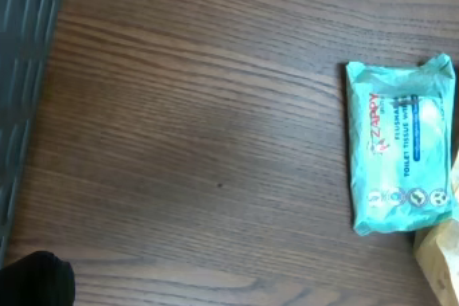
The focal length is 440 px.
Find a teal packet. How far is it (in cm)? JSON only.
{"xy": [399, 97], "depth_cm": 30.9}
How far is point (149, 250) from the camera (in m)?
0.323
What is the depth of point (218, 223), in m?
0.327
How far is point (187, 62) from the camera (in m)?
0.314
